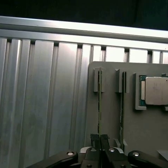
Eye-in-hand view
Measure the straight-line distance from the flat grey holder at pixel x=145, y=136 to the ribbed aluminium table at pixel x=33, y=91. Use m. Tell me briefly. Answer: About 0.197 metres, straight-line.
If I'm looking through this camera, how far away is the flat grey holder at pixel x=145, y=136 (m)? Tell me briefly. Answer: Looks like 0.214 metres.
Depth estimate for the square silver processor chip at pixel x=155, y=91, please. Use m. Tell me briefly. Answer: Looks like 0.203 metres.
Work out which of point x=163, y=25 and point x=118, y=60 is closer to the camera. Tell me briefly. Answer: Point x=118, y=60 is nearer the lens.
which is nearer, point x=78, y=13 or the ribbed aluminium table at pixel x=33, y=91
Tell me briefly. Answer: The ribbed aluminium table at pixel x=33, y=91 is in front.
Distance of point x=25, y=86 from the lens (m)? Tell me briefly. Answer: Looks like 0.234 metres.
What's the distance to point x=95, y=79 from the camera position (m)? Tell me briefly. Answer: It's 0.204 metres away.
